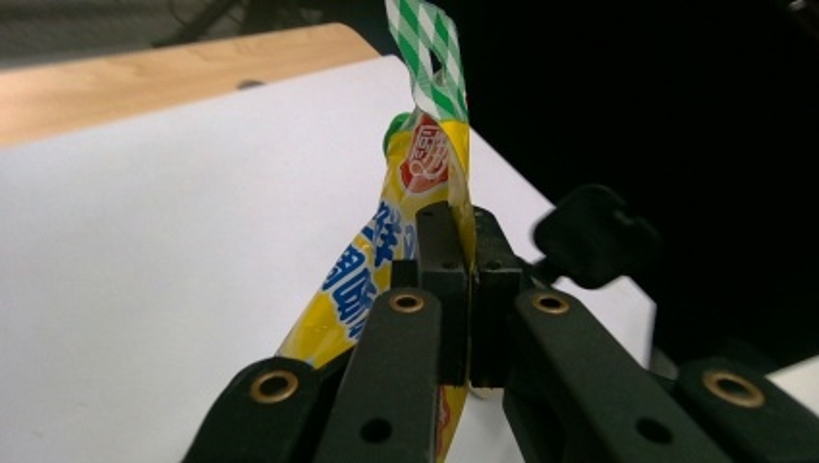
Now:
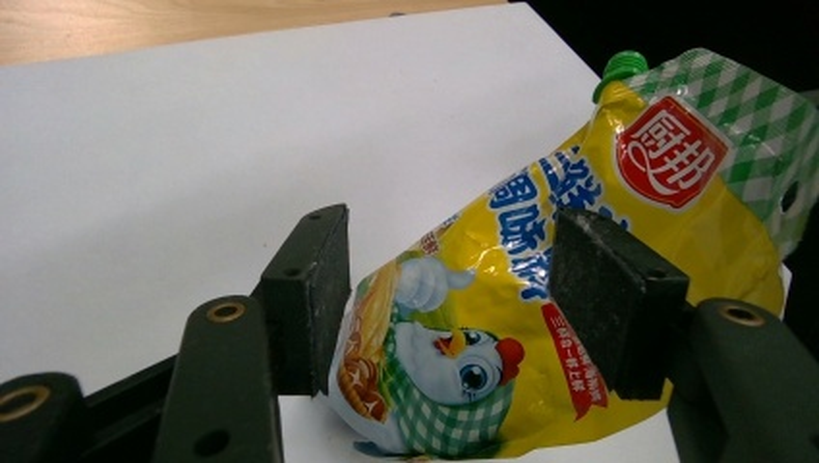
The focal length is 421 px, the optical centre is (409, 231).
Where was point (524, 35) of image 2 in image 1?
[391, 94]
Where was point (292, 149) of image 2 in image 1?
[91, 286]
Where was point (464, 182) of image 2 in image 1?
[317, 282]
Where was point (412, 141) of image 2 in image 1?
[254, 244]
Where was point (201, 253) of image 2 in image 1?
out of view
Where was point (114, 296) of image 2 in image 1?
out of view
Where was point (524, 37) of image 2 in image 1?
[391, 96]
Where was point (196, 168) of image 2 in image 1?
out of view
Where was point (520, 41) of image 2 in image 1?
[387, 101]
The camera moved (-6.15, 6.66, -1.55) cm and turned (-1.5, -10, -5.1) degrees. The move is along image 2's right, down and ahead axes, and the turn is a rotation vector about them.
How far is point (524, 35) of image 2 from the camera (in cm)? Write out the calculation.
Match in image 1: (391, 94)
Lens distortion: small
With the camera's turn undone = (391, 94) rotated by (1.5, 10, 5.1) degrees = (478, 82)
Disparity in y = 82 − 35 = 47 px
Pixels from centre = 82 − 231 = -149 px
Depth = (focal length × move down − pixels from centre × move ahead) / disparity = (421 × 6.66 − (-149) × (-1.55)) / 47 = (2803.86 − 230.95) / 47 = 2572.91 / 47 = 54.7 cm
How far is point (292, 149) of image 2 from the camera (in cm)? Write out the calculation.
Match in image 1: (91, 286)
Lens distortion: small
With the camera's turn undone = (91, 286) rotated by (1.5, 10, 5.1) degrees = (192, 247)
Disparity in x = 192 − 292 = -100 px
Pixels from centre = 192 − 409 = -217 px
Depth = (focal length × move right − pixels from centre × move ahead) / disparity = (421 × (-6.15) − (-217) × (-1.55)) / (-100) = (-2589.15 − 336.35) / (-100) = -2925.5 / (-100) = 29.3 cm
